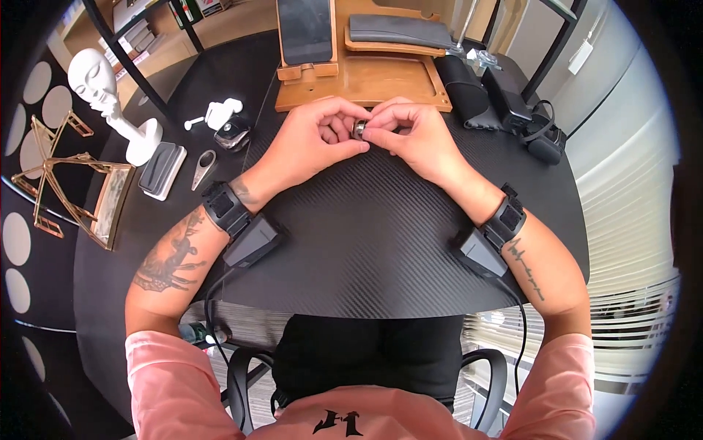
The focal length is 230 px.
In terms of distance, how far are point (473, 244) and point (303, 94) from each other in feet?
1.026

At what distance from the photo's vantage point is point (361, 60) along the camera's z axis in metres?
0.335

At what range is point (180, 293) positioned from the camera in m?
0.197

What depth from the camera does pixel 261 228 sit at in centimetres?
21.8

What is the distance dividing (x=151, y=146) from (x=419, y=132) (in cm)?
44.0

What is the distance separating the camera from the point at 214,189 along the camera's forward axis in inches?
8.43

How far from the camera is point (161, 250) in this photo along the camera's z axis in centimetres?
18.9

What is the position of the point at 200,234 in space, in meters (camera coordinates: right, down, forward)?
(-0.155, 0.020, 0.208)

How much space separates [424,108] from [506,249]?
180mm

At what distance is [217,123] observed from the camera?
30.7 cm

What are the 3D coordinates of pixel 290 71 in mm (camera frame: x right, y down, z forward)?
(-81, -218, 282)

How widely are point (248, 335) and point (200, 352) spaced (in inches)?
33.38

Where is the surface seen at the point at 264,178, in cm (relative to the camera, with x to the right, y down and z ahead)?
(-8.3, -3.9, 22.2)

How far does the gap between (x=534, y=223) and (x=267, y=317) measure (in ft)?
3.622

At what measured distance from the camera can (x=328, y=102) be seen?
21.7cm

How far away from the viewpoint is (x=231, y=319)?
949 mm

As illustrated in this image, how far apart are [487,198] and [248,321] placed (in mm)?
1116

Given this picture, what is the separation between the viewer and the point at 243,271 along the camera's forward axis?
0.262m
